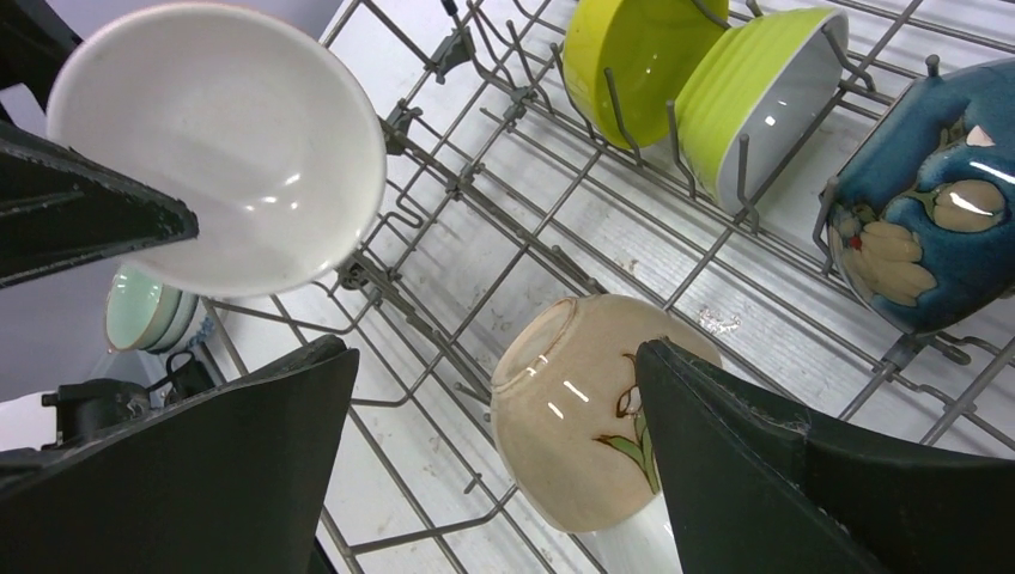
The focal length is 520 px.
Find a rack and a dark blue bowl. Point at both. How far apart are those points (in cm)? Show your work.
Rack: pixel (540, 215), depth ~ 42.4 cm
Dark blue bowl: pixel (921, 227), depth ~ 19.0 cm
Difference in the image plane ~ 12.9 cm
Depth difference = 42.4 - 19.0 = 23.4 cm
Distance = sqrt(difference in the image plane**2 + depth difference**2) = sqrt(12.9**2 + 23.4**2) = 26.7 cm
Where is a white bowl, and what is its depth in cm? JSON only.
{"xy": [206, 101], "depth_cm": 20.2}
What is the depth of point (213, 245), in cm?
21.6
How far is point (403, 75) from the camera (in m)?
0.550
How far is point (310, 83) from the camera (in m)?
0.202
